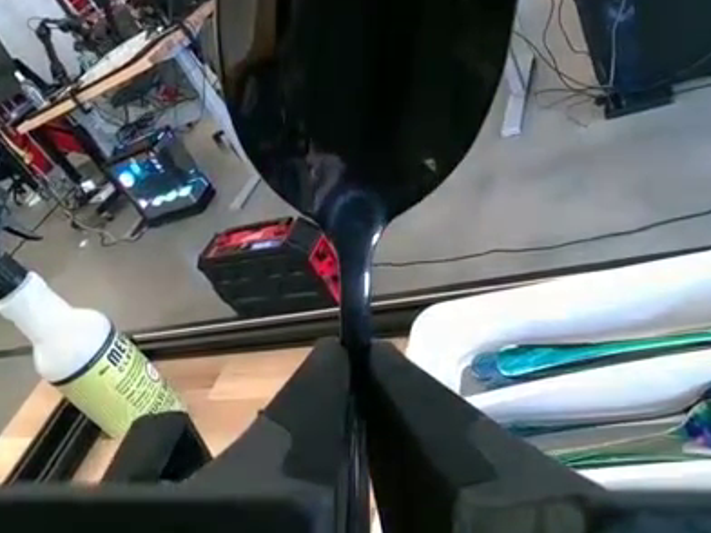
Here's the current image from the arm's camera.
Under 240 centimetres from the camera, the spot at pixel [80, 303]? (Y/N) N
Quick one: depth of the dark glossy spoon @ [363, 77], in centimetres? 9.7 centimetres
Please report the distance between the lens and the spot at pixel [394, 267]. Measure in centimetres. 228.6 centimetres
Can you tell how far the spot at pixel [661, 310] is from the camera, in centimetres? 35.7 centimetres
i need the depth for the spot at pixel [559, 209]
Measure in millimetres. 2097 millimetres
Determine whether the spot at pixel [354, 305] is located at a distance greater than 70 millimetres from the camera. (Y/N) Y
